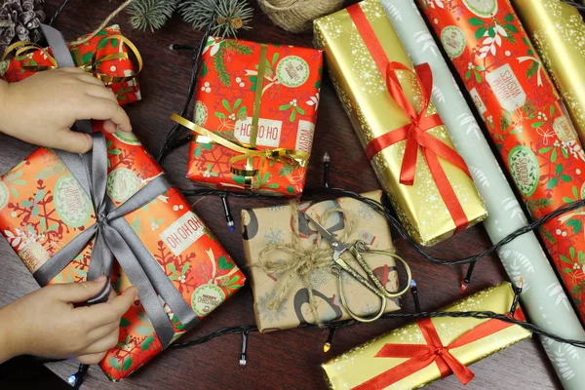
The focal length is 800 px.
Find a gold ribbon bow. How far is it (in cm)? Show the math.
Location: (251, 150)
Opposite edges: (260, 47), (260, 184)
Size in the image = 184 - 47 = 137 px
True size ≈ 12.9 cm
Depth = focal length · true size / size in the image = 800 · 12.9 / 137 = 75.3 cm
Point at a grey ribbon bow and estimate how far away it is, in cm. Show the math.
Location: (115, 230)
Opposite edges: (42, 25), (165, 347)
Size in the image = √((165 - 42)² + (347 - 25)²) = 345 px
True size ≈ 31.7 cm
Depth = focal length · true size / size in the image = 800 · 31.7 / 345 = 73.5 cm
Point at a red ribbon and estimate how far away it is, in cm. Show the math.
Location: (414, 125)
Opposite edges: (358, 4), (461, 228)
Size in the image = √((461 - 358)² + (228 - 4)²) = 247 px
True size ≈ 23.3 cm
Depth = focal length · true size / size in the image = 800 · 23.3 / 247 = 75.5 cm
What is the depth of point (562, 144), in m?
0.765
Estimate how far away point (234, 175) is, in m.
0.755
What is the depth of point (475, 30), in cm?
77.6
